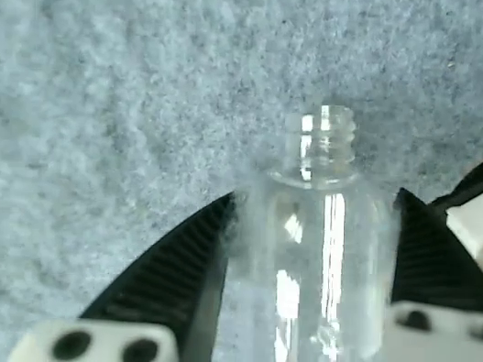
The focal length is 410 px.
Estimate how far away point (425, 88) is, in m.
0.117
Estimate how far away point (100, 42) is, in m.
0.102
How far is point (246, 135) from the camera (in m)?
0.118
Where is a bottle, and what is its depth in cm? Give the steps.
Position in the image: (322, 228)
Edge pixels: (247, 233), (398, 233)
Size in pixels = 398 - 247 = 151 px
True size: about 4.3 cm
Depth = focal length * true size / size in pixels = 410 * 4.3 / 151 = 11.7 cm
